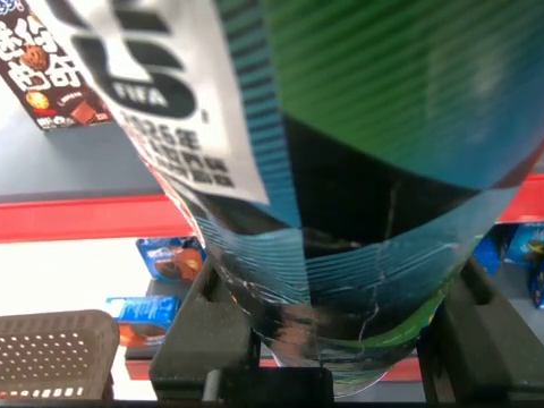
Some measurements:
Find the real distance, not the image one, between the spot at pixel column 473, row 356 and the spot at pixel column 309, row 298.
=> 3.3 centimetres
Could you estimate how far the spot at pixel column 366, row 305 is from the camera?
=> 5.9 centimetres
Range to the spot at pixel column 33, row 153?
=> 37.4 centimetres
What's the distance to the spot at pixel column 309, row 298 from the camera position?
=> 5.8 centimetres
What's the depth to the spot at pixel column 249, row 100?
=> 3.3 centimetres
